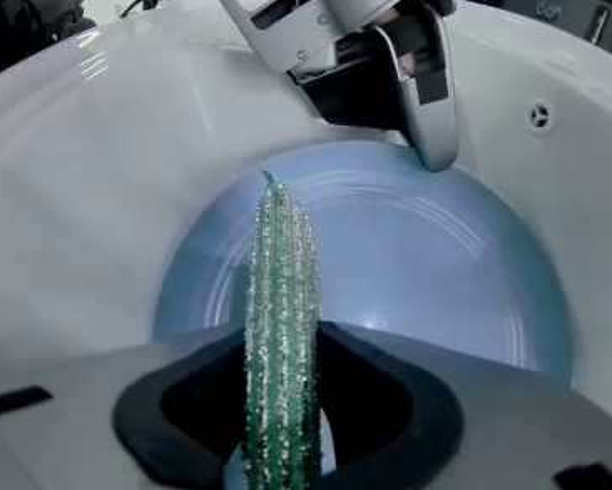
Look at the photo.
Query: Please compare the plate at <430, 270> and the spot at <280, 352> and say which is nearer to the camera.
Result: spot at <280, 352>
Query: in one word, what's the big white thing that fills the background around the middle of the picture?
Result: basin
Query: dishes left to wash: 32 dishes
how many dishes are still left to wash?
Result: there are 32 dishes left to wash.
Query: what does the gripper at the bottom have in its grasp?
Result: a long green bumpy cucumber-like thing
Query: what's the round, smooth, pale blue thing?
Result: a plate or shallow dish
